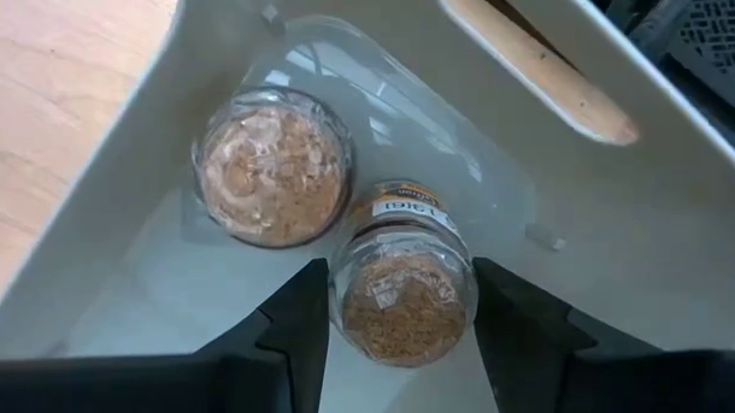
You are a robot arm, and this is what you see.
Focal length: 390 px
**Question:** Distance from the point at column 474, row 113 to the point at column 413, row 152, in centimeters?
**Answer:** 2.6 centimeters

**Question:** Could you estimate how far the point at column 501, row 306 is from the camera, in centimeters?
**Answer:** 8.3 centimeters

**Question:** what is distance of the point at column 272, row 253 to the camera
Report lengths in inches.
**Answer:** 5.9 inches

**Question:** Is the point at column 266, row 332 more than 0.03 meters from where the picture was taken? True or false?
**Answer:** True

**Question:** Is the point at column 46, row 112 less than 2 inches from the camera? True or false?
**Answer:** False

